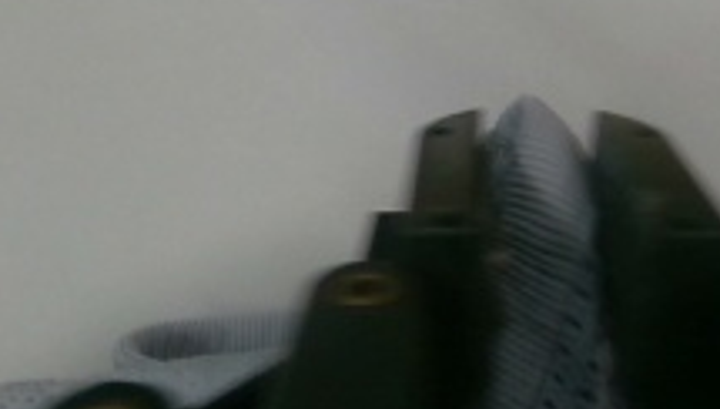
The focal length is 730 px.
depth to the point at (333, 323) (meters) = 0.070
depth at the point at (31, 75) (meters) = 0.198
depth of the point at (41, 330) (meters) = 0.169
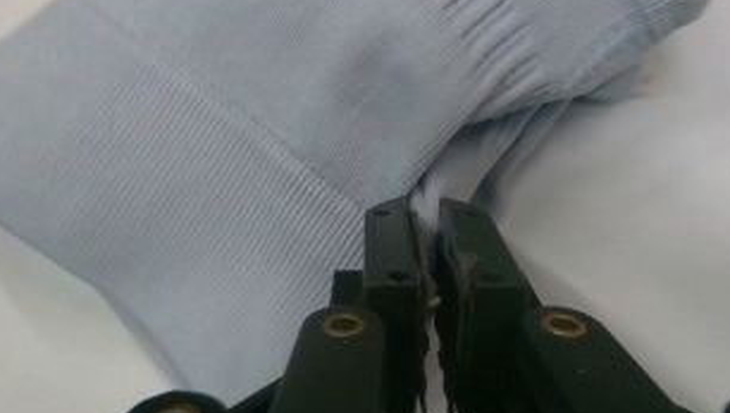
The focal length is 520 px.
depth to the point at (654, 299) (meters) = 0.119
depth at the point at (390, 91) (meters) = 0.104
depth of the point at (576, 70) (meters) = 0.104
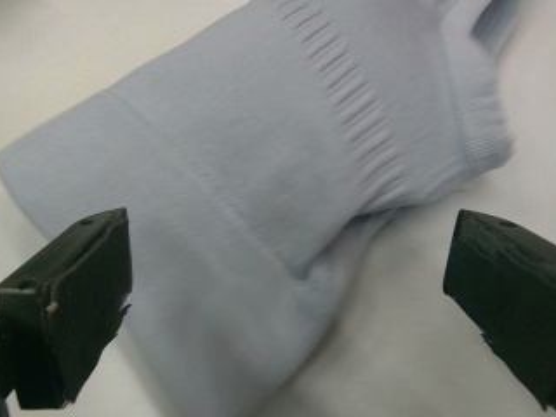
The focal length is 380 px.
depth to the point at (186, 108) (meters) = 0.149
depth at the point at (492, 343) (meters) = 0.082
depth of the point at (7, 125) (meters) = 0.220
